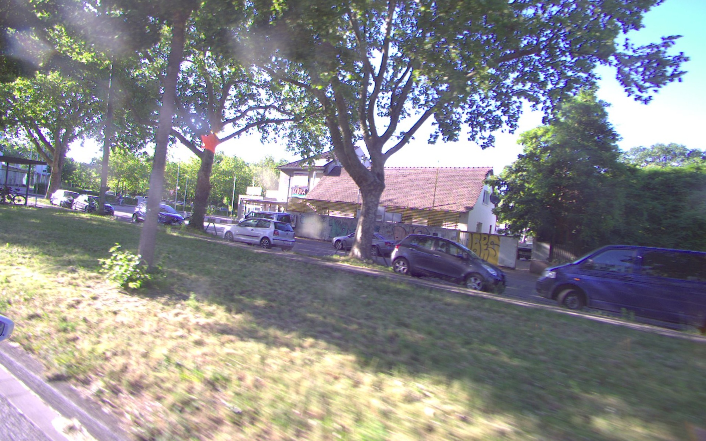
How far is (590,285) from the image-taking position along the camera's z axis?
926 centimetres

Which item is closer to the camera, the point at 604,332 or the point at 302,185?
the point at 604,332

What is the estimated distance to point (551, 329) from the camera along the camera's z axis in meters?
5.77

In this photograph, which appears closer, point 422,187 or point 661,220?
point 661,220

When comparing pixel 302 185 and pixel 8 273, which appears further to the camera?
pixel 302 185

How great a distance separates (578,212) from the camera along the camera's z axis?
20470 mm

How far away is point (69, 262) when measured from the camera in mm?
7024

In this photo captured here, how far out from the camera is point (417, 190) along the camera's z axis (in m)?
29.0

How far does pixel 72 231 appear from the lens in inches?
483

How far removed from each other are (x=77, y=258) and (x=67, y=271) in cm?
149

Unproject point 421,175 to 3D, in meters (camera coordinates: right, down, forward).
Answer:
(5.64, -4.41, 30.39)

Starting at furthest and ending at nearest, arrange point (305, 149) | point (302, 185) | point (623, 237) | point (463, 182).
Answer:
point (302, 185), point (463, 182), point (305, 149), point (623, 237)

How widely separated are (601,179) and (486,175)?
8.78 meters

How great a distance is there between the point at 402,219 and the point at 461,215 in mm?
4119

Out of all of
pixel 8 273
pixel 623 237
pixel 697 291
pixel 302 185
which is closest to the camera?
pixel 8 273

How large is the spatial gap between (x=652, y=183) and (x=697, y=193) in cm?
213

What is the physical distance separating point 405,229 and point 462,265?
48.3ft

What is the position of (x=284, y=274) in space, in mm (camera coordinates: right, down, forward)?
(-1683, 1014, 8707)

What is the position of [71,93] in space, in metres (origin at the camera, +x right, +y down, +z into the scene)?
(-15.72, -7.30, 20.16)

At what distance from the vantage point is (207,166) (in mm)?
20257

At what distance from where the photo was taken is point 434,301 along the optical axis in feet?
23.3

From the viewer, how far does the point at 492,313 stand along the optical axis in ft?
21.3

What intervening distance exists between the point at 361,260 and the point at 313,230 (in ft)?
57.6
